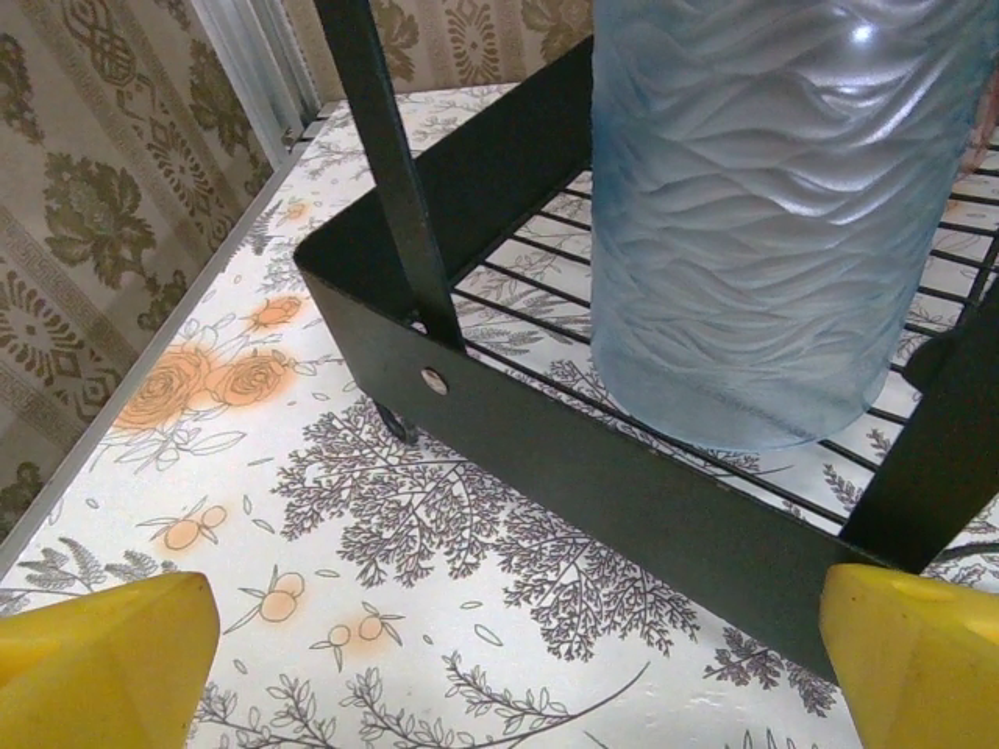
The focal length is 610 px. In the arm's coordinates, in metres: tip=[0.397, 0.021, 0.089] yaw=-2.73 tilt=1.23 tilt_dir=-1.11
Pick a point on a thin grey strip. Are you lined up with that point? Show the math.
Thin grey strip: pixel (67, 468)
Spot straight below the gripper: (561, 725)
Gap right in the picture ≈ -0.180 m
Gap up in the picture ≈ 0.095 m
Picture right, in the arm's axes = (cos(yaw), sin(yaw)) = (cos(-2.73), sin(-2.73)) = (-0.916, -0.400)
Picture up, in the arm's axes = (-sin(yaw), cos(yaw)) = (0.400, -0.916)
Move = gap right × picture right + gap up × picture up = -0.180 × (-0.916, -0.400) + 0.095 × (0.400, -0.916) = (0.203, -0.015) m
Goal = tip + move = (0.397, 0.021) + (0.203, -0.015) = (0.600, 0.006) m
Distance to move = √(0.203² + (-0.015)²) = 0.204 m
Lined up (within 0.02 m)? 0.204 ≥ 0.02, so no
